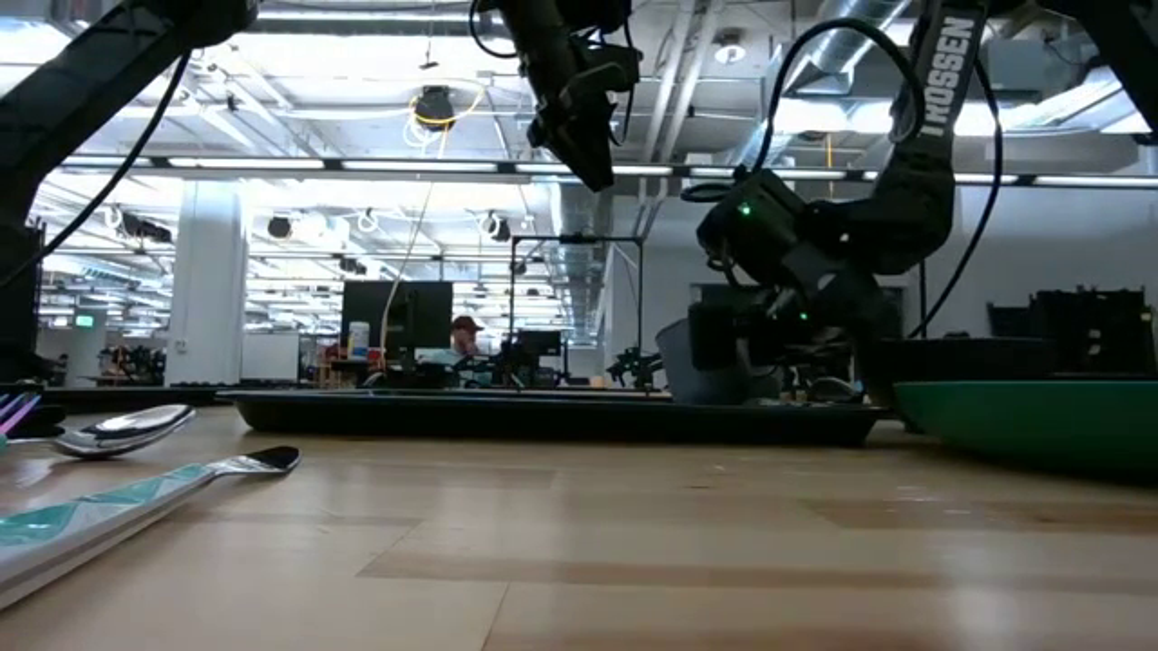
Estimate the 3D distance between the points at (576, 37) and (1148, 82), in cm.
44.3
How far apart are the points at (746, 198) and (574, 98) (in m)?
0.180
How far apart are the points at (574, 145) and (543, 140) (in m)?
0.123
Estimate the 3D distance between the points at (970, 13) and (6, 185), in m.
0.670
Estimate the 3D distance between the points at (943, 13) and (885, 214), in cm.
16.3
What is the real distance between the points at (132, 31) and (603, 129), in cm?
37.9
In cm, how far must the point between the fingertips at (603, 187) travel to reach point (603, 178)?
2.3
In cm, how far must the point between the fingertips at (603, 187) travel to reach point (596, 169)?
3.2
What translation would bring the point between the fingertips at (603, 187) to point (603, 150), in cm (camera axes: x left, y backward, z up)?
0.1, 3.3, 2.8
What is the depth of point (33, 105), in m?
0.397
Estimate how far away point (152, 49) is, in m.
0.431
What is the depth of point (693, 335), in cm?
53.2
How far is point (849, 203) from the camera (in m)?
0.408
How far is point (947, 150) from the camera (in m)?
0.415
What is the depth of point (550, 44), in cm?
56.5
